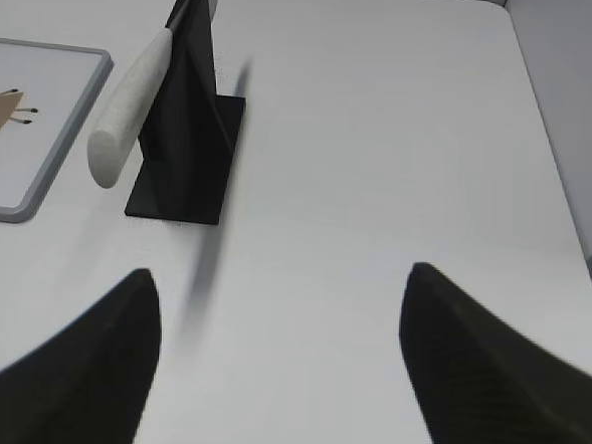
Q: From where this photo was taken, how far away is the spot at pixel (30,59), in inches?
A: approx. 20.3 inches
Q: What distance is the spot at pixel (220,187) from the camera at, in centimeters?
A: approx. 43.3 centimeters
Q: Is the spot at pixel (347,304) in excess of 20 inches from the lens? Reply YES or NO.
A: NO
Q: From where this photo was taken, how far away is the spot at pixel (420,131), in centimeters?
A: approx. 49.1 centimeters
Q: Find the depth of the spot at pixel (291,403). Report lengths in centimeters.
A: approx. 33.9 centimeters
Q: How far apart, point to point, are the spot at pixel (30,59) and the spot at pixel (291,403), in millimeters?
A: approx. 441 millimeters
